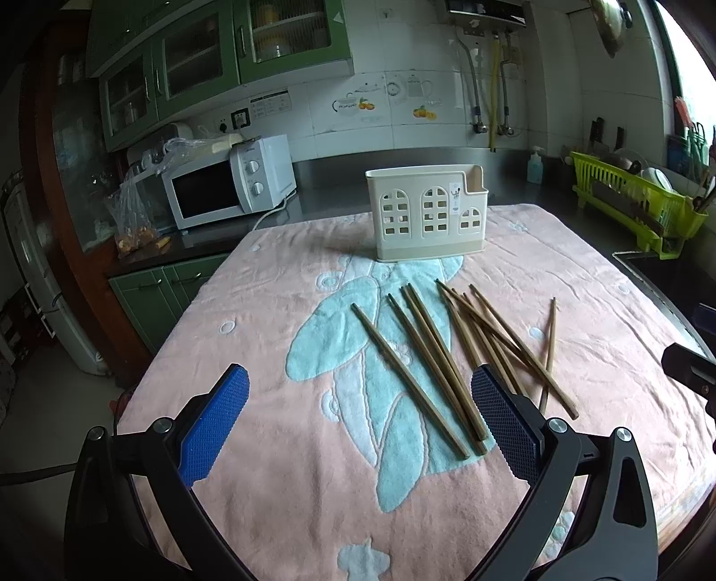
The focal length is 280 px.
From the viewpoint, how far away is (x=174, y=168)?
760 mm

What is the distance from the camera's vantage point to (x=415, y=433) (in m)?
0.21

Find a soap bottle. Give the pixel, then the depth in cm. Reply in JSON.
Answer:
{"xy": [534, 166], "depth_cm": 90.2}

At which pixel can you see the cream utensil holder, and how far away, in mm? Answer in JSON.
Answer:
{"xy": [425, 214], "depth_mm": 409}

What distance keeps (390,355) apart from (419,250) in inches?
8.51

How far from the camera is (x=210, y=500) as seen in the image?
0.16 m

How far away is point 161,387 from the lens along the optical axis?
0.27 metres

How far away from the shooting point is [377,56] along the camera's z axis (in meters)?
0.84

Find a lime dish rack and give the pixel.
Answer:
(635, 205)

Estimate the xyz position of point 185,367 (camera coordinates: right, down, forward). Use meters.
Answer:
(-0.227, 0.102, 0.296)

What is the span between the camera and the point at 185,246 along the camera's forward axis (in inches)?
30.59

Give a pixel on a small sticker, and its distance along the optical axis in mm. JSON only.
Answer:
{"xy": [455, 199], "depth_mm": 396}

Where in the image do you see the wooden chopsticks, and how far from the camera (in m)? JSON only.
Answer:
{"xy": [438, 352], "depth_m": 0.273}

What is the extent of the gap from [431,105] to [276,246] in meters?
0.93

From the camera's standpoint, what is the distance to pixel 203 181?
80.0cm

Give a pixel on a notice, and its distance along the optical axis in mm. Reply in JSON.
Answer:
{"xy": [270, 103], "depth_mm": 948}

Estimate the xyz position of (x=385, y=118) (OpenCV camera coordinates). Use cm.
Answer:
(10.4, -71.8, 100.3)

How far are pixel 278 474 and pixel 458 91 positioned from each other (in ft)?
4.38

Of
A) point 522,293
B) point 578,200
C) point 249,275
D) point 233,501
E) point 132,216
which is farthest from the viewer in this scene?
point 132,216

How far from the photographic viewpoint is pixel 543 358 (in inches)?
9.68

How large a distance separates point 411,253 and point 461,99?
96.7cm

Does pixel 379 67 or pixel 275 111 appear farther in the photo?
pixel 275 111

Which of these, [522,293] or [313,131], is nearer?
[522,293]
